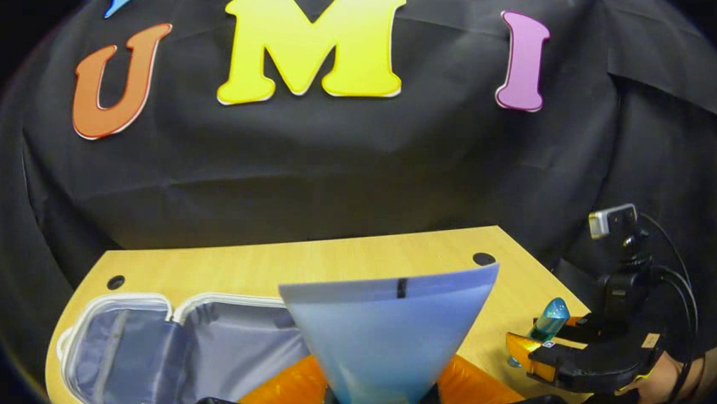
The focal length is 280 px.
1. Looking at this photo, what's the depth of the small white suitcase near (185, 349)?
a: 47 inches b: 10 inches c: 21 inches d: 103 inches
b
2. Looking at this photo, what's the depth of the pale blue tube near (384, 337)? (in inches) Round it.
2 inches
3. Looking at this photo, what's the depth of pixel (341, 36)?
a: 16 inches b: 10 inches c: 39 inches d: 25 inches
a
4. Looking at this photo, what's the depth of pixel (512, 115)?
a: 65 inches b: 117 inches c: 36 inches d: 20 inches
d
5. Looking at this photo, what's the depth of pixel (362, 25)?
a: 35 inches b: 24 inches c: 51 inches d: 16 inches
d
6. Looking at this photo, what's the depth of pixel (561, 121)?
a: 34 inches b: 12 inches c: 57 inches d: 20 inches
d
7. What's the range from the camera to pixel (412, 60)?
a: 10 inches b: 18 inches
b
